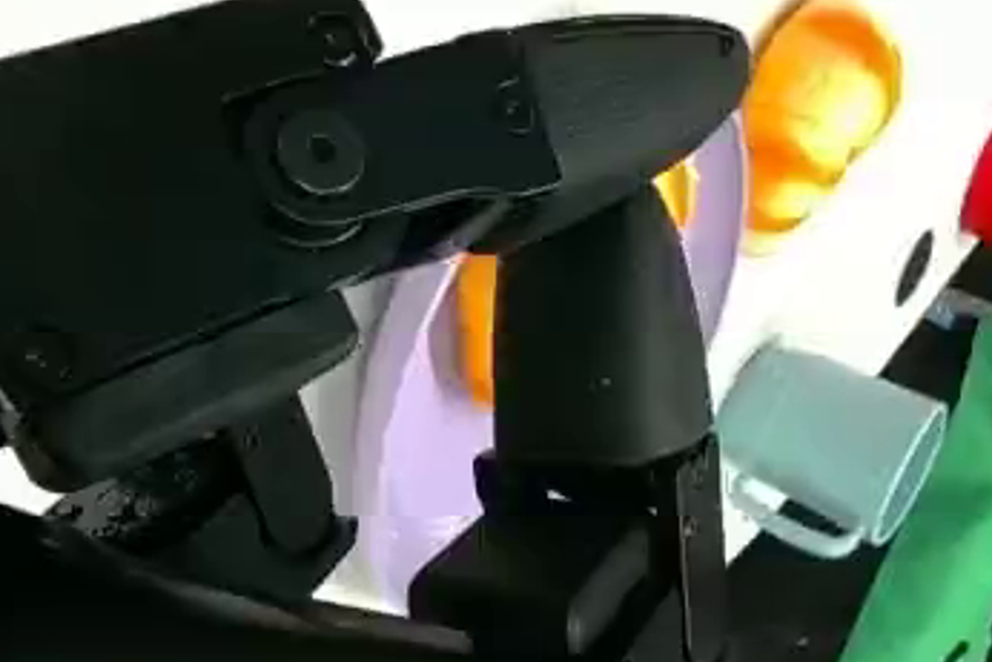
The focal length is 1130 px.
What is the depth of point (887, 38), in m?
0.437
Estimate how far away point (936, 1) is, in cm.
58.3
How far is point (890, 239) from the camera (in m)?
0.692
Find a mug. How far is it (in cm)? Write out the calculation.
Pixel: (841, 439)
Edges: (784, 539), (854, 370)
Apparent size = sqrt((854 - 784)^2 + (539 - 370)^2) = 183 px
True size ≈ 9.4 cm
Depth = focal length * true size / apparent size = 1130 * 9.4 / 183 = 58.0 cm
